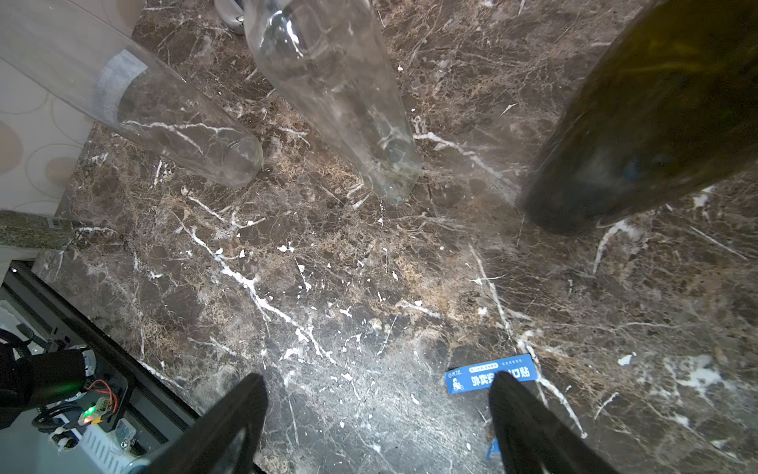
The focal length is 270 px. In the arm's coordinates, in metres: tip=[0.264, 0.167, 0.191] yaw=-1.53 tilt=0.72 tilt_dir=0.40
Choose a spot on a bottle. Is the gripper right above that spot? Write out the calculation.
Bottle: at (653, 134)
Spot straight below the gripper: (433, 328)
Offset right in the picture ≈ 0.107 m
Offset up in the picture ≈ 0.090 m
Picture right, in the arm's axes = (cos(yaw), sin(yaw)) = (cos(-1.53), sin(-1.53)) = (0.041, -0.999)
Picture up, in the arm's axes = (-sin(yaw), cos(yaw)) = (0.999, 0.041)
Move = offset right · picture right + offset up · picture up = 0.107 · (0.041, -0.999) + 0.090 · (0.999, 0.041) = (0.094, -0.103) m
New position = tip + move = (0.264, 0.167) + (0.094, -0.103) = (0.358, 0.064) m
Distance to move = √(0.094² + (-0.103)²) = 0.139 m
Lined up (within 0.02 m)? 0.139 ≥ 0.02, so no
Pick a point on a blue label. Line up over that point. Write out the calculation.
Blue label: at (472, 377)
Spot straight below the gripper: (433, 328)
Offset right in the picture ≈ 0.034 m
Offset up in the picture ≈ -0.039 m
Picture right, in the arm's axes = (cos(yaw), sin(yaw)) = (cos(-1.53), sin(-1.53)) = (0.041, -0.999)
Picture up, in the arm's axes = (-sin(yaw), cos(yaw)) = (0.999, 0.041)
Move = offset right · picture right + offset up · picture up = 0.034 · (0.041, -0.999) + (-0.039) · (0.999, 0.041) = (-0.038, -0.036) m
New position = tip + move = (0.264, 0.167) + (-0.038, -0.036) = (0.226, 0.131) m
Distance to move = √((-0.038)² + (-0.036)²) = 0.052 m
Already lined up (within 0.02 m)? 0.052 ≥ 0.02, so no
